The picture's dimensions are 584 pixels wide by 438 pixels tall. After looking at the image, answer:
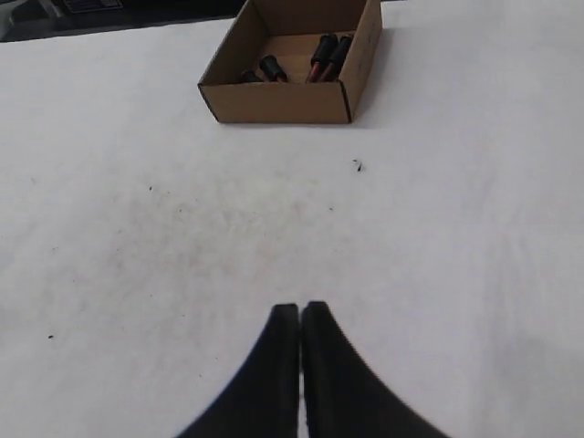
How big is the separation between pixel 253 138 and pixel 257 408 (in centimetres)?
36.8

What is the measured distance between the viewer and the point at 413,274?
0.299 metres

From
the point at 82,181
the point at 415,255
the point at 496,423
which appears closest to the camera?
the point at 496,423

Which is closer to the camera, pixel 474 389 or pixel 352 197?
pixel 474 389

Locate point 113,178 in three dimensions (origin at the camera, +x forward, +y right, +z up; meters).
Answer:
(0.445, -0.179, 0.021)

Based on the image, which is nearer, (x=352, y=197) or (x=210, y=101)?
(x=352, y=197)

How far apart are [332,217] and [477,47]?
0.737ft

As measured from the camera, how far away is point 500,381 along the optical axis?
0.809ft

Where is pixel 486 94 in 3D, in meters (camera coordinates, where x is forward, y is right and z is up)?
(0.382, 0.163, 0.089)

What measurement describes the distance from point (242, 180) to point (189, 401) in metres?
0.184

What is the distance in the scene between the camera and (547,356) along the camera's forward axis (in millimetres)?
248

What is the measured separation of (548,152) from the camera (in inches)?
12.97

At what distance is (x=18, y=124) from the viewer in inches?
21.92

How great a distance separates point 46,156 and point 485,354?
473mm

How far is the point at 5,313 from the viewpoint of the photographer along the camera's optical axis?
37.3 cm

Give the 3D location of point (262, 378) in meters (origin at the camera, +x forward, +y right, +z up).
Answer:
(0.081, -0.006, -0.032)

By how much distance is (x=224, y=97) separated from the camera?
0.423 metres

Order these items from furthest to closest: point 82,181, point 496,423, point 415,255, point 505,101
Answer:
1. point 82,181
2. point 505,101
3. point 415,255
4. point 496,423

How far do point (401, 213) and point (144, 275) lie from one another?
8.16 inches

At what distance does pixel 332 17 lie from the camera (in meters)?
0.495

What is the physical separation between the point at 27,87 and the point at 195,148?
0.332 metres

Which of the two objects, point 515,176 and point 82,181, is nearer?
point 515,176

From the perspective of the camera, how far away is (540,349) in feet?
0.823
